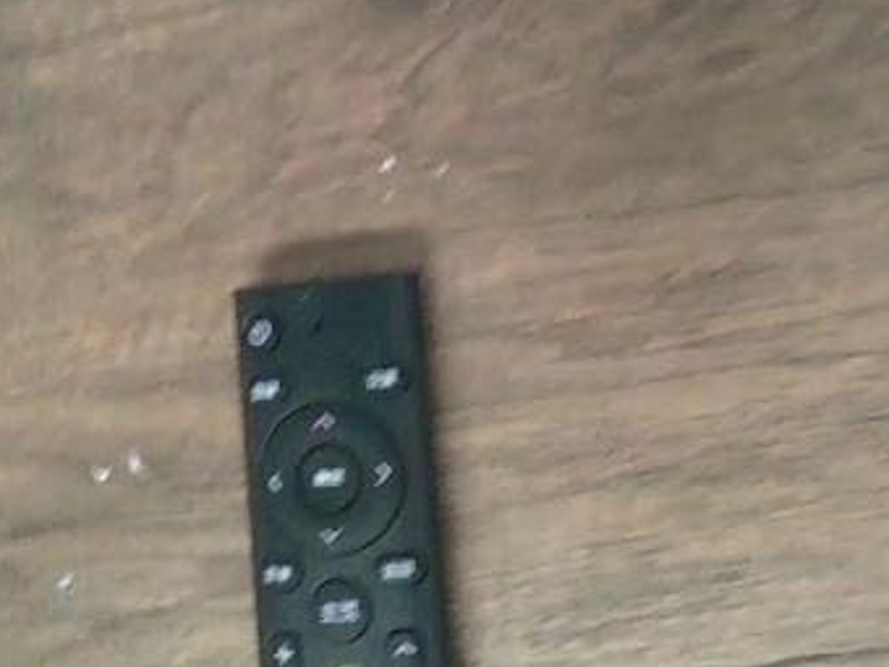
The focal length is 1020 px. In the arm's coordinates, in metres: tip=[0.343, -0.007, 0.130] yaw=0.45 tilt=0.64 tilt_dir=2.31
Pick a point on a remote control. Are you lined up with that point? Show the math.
Remote control: pixel (351, 618)
Going straight down, the gripper lands at: (539, 482)
Gap right in the image ~ -0.035 m
Gap up in the image ~ -0.025 m
Image right, in the arm's axes = (cos(yaw), sin(yaw)) = (cos(0.45), sin(0.45)) = (0.900, 0.435)
Image up, in the arm's axes = (-sin(yaw), cos(yaw)) = (-0.435, 0.900)
Move = gap right * image right + gap up * image up = -0.035 * (0.900, 0.435) + (-0.025) * (-0.435, 0.900) = (-0.021, -0.038) m
Goal = tip + move = (0.343, -0.007) + (-0.021, -0.038) = (0.322, -0.045) m
Length of the move = sqrt((-0.021)**2 + (-0.038)**2) = 0.043 m
Lined up (within 0.02 m)? 0.043 >= 0.02, so no
